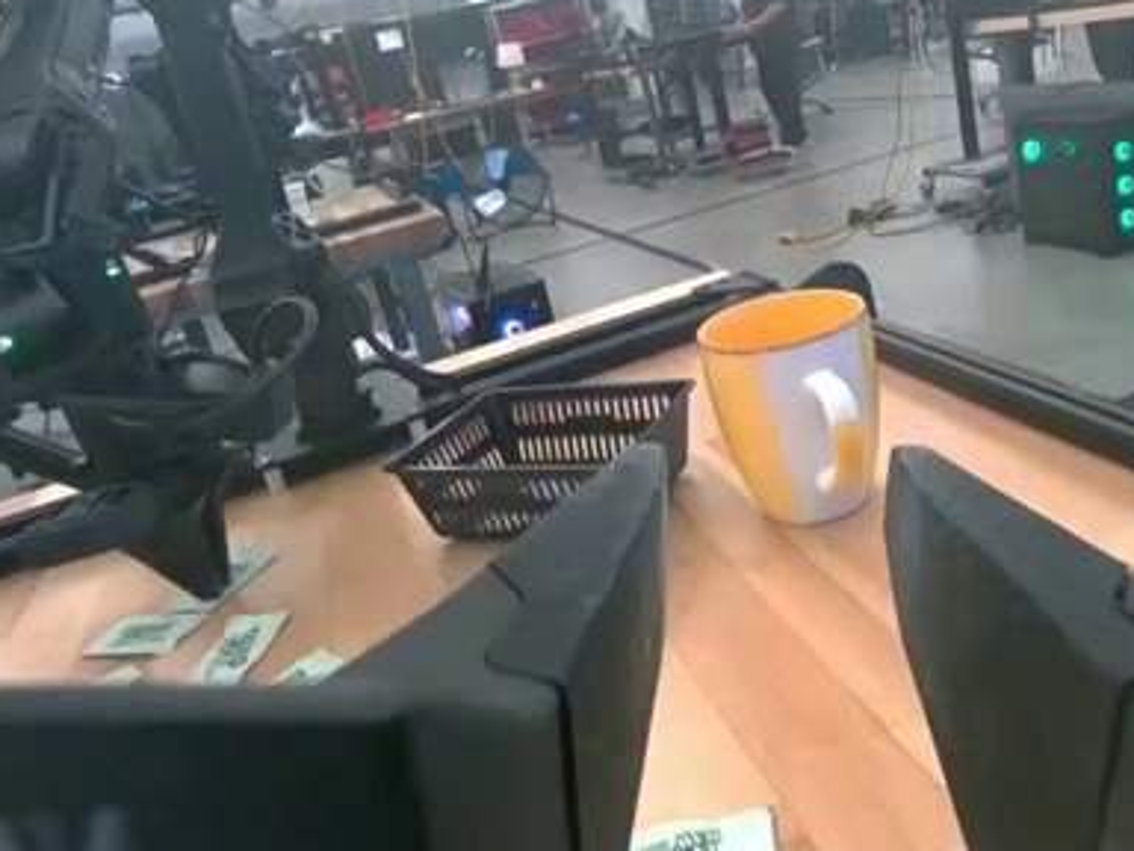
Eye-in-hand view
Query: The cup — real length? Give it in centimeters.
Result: 12.4
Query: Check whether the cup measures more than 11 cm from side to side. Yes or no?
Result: no
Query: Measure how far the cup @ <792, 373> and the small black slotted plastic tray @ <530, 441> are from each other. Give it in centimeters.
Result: 24.6
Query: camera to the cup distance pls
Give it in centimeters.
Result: 45.0
